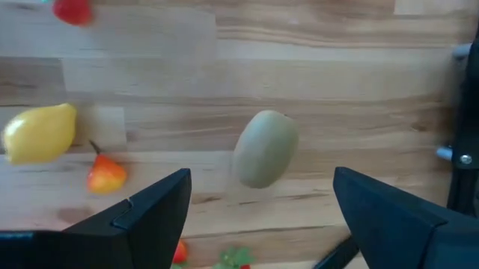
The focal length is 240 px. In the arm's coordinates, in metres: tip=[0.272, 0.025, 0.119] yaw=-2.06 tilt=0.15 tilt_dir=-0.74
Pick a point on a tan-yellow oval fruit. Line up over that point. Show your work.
Tan-yellow oval fruit: at (266, 145)
Where the gripper would land: (252, 131)
Error right in the picture ~ 0.011 m
Error up in the picture ~ -0.010 m
Picture right, in the arm's axes = (cos(yaw), sin(yaw)) = (cos(-2.06), sin(-2.06)) = (-0.470, -0.883)
Picture up, in the arm's axes = (-sin(yaw), cos(yaw)) = (0.883, -0.470)
Move = error right * picture right + error up * picture up = 0.011 * (-0.470, -0.883) + (-0.010) * (0.883, -0.470) = (-0.014, -0.005) m
Goal = tip + move = (0.272, 0.025) + (-0.014, -0.005) = (0.258, 0.020) m
Length of the move = sqrt((-0.014)**2 + (-0.005)**2) = 0.015 m
Already lined up (within 0.02 m)? 0.015 < 0.02, so yes
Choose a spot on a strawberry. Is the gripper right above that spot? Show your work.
Strawberry: at (180, 257)
Where the gripper would land: (252, 131)
Error right in the picture ~ -0.072 m
Error up in the picture ~ -0.135 m
Picture right, in the arm's axes = (cos(yaw), sin(yaw)) = (cos(-2.06), sin(-2.06)) = (-0.470, -0.883)
Picture up, in the arm's axes = (-sin(yaw), cos(yaw)) = (0.883, -0.470)
Move = error right * picture right + error up * picture up = -0.072 * (-0.470, -0.883) + (-0.135) * (0.883, -0.470) = (-0.085, 0.127) m
Goal = tip + move = (0.272, 0.025) + (-0.085, 0.127) = (0.187, 0.152) m
Length of the move = sqrt((-0.085)**2 + 0.127**2) = 0.153 m
Lined up (within 0.02 m)? 0.153 >= 0.02, so no
